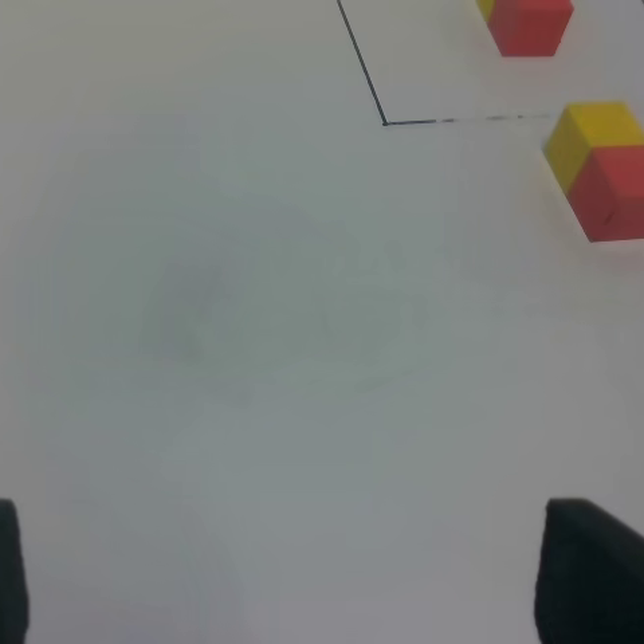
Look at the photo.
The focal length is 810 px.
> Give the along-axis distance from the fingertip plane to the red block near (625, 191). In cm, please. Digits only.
35.0
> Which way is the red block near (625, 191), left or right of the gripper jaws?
right
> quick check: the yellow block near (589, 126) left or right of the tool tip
right
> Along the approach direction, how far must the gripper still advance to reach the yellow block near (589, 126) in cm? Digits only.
39.5
